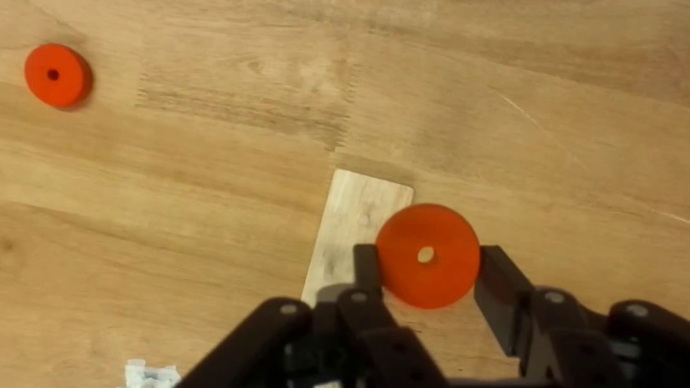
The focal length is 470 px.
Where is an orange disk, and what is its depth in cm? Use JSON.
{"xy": [429, 275], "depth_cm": 16.1}
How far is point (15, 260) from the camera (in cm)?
32.5
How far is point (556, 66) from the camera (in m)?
0.301
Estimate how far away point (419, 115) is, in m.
0.307
